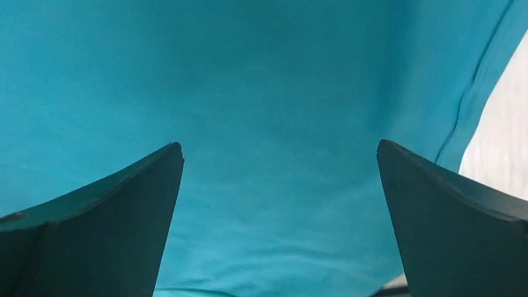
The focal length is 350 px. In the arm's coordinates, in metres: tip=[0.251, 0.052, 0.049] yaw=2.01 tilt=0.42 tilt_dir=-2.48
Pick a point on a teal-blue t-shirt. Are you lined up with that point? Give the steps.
Teal-blue t-shirt: pixel (275, 33)
Where the gripper would land: (289, 107)
Gap right in the image ≈ -0.007 m
Gap up in the image ≈ 0.040 m
Image right, in the arm's axes = (cos(yaw), sin(yaw)) = (cos(2.01), sin(2.01)) = (-0.425, 0.905)
Image up, in the arm's axes = (-sin(yaw), cos(yaw)) = (-0.905, -0.425)
Move = gap right · image right + gap up · image up = -0.007 · (-0.425, 0.905) + 0.040 · (-0.905, -0.425) = (-0.033, -0.023) m
Goal = tip + move = (0.251, 0.052) + (-0.033, -0.023) = (0.218, 0.029) m
Length of the move = √((-0.033)² + (-0.023)²) = 0.040 m
Lined up (within 0.02 m)? 0.040 ≥ 0.02, so no
